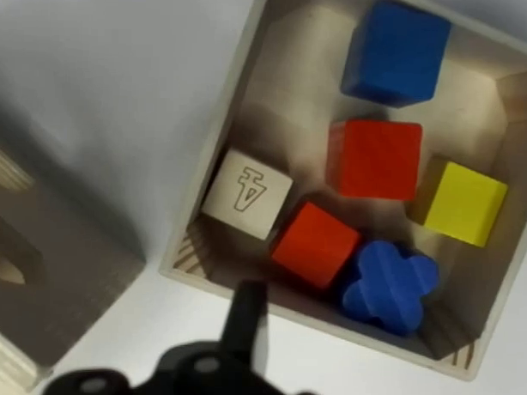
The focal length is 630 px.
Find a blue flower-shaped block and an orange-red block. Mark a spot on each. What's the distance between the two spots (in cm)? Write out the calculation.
Blue flower-shaped block: pixel (391, 289), depth: about 26.5 cm
Orange-red block: pixel (382, 161), depth: about 24.0 cm
Offset across the image: about 5.2 cm
Depth offset = 26.5 - 24.0 = 2.5 cm
Straight-line distance = sqrt(offset across the image^2 + depth offset^2) = sqrt(5.2^2 + 2.5^2) = 5.8 cm
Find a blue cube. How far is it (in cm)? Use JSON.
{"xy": [399, 51], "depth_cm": 23.7}
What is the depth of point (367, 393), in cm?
32.0
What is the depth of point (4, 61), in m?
0.282
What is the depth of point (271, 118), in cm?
29.4
